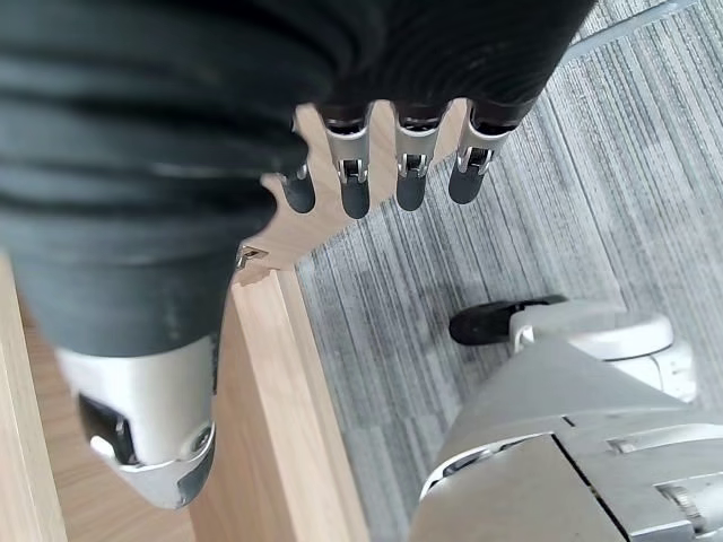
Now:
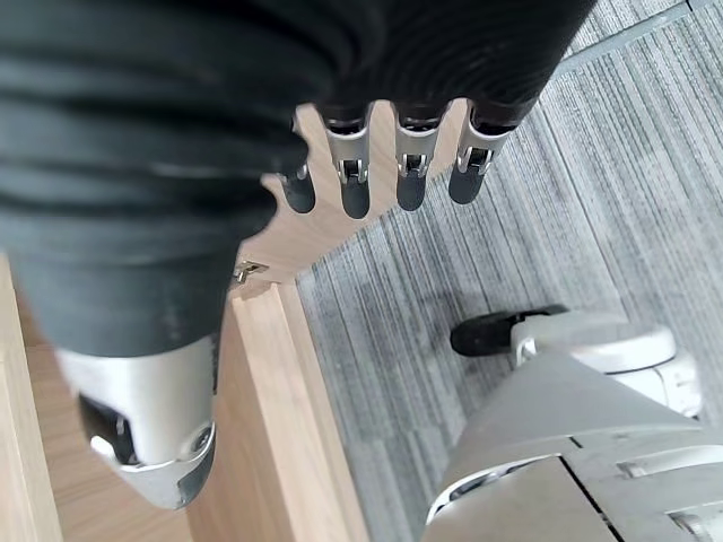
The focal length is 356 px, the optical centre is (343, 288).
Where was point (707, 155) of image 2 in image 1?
[713, 146]
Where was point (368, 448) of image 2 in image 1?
[366, 434]
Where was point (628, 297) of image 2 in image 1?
[628, 288]
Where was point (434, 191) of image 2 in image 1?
[436, 178]
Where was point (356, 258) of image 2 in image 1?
[356, 245]
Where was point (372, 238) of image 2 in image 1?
[372, 225]
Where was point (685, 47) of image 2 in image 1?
[694, 36]
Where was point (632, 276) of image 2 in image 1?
[632, 267]
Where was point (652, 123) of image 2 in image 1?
[658, 112]
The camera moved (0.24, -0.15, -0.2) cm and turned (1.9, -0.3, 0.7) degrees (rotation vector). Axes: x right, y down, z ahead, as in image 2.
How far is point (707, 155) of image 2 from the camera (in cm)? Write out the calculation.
Match in image 1: (713, 146)
Lens distortion: small
Corrected for the turn = (713, 146) rotated by (-1.9, 0.3, -0.7) degrees = (710, 154)
Parallax in x = 710 - 707 = 3 px, too small to triangulate
Depth ~ 46.4 cm
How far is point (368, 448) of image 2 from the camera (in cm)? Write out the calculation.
Match in image 1: (366, 434)
Lens distortion: small
Corrected for the turn = (366, 434) rotated by (-1.9, 0.3, -0.7) degrees = (370, 448)
Parallax in x = 370 - 368 = 2 px, too small to triangulate
Depth ~ 61.1 cm
